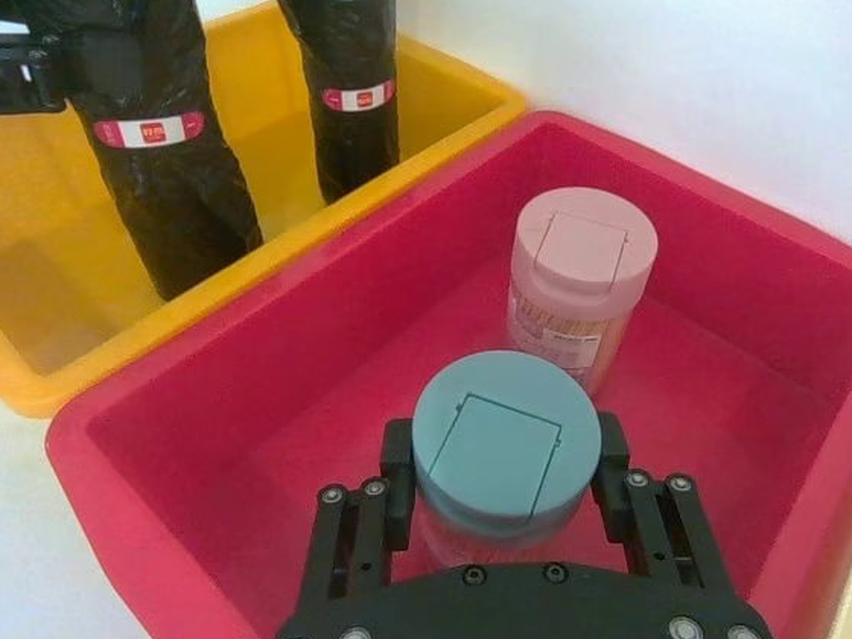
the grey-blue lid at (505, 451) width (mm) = 47
